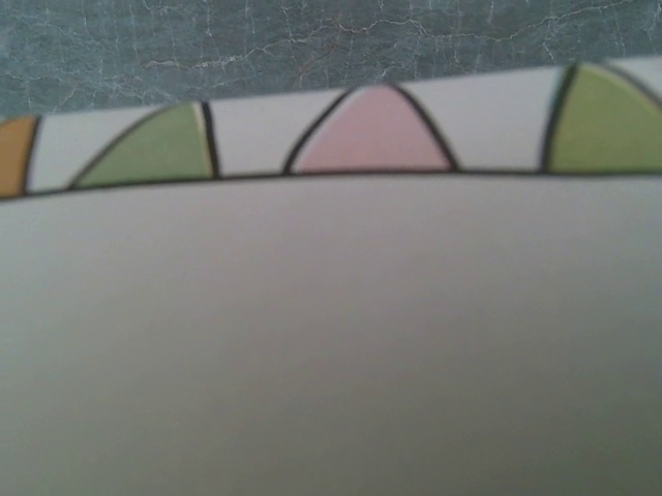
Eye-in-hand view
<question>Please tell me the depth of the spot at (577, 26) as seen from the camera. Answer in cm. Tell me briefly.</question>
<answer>The z-distance from the camera to the spot at (577, 26) is 20.2 cm.</answer>
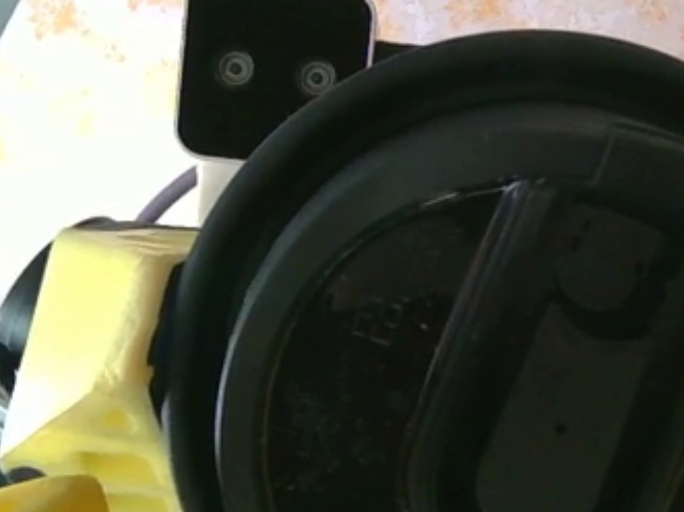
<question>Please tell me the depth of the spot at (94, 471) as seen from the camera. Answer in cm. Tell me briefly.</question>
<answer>The z-distance from the camera to the spot at (94, 471) is 12.1 cm.</answer>
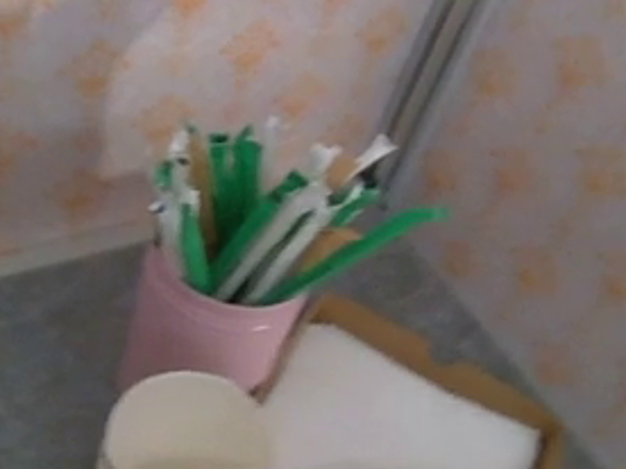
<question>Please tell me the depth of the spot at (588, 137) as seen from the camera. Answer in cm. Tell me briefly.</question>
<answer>The z-distance from the camera to the spot at (588, 137) is 77.1 cm.</answer>
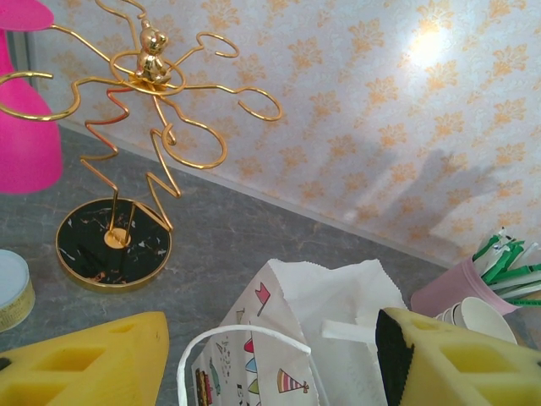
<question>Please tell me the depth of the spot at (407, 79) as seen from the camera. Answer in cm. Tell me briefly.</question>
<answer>The z-distance from the camera to the spot at (407, 79) is 53.7 cm.</answer>
